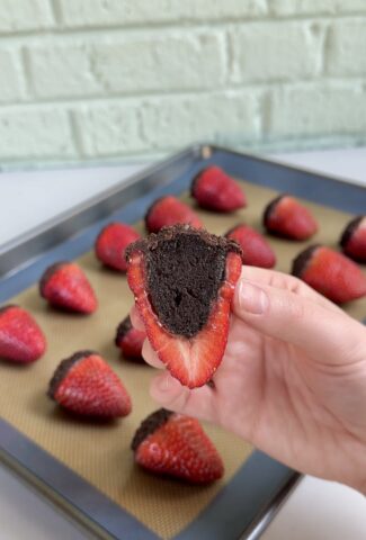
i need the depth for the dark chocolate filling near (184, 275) I'd say 0.294 m.
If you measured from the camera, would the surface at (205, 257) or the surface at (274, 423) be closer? Should be the surface at (205, 257).
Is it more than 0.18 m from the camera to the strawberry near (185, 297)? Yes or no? yes
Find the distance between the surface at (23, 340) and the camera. I'd say 0.404 m.
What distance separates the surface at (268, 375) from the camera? 0.353 m from the camera.
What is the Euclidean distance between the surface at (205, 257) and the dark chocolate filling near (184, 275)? About 0.009 m, straight-line.
